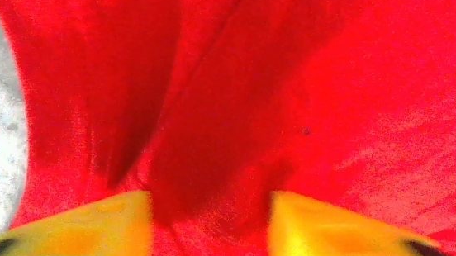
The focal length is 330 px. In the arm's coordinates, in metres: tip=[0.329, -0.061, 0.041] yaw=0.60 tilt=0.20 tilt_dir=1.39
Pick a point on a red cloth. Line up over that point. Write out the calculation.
Red cloth: at (225, 47)
Going straight down, the gripper lands at: (206, 198)
Error right in the image: about 0.006 m
Error up in the image: about 0.046 m
Image right, in the arm's axes = (cos(yaw), sin(yaw)) = (cos(0.60), sin(0.60)) = (0.825, 0.565)
Image up, in the arm's axes = (-sin(yaw), cos(yaw)) = (-0.565, 0.825)
Move = error right * image right + error up * image up = 0.006 * (0.825, 0.565) + 0.046 * (-0.565, 0.825) = (-0.021, 0.041) m
New position = tip + move = (0.329, -0.061) + (-0.021, 0.041) = (0.308, -0.020) m
Distance to move = sqrt((-0.021)^2 + 0.041^2) = 0.046 m
Lined up to begin with (within 0.02 m)? 0.046 >= 0.02, so no
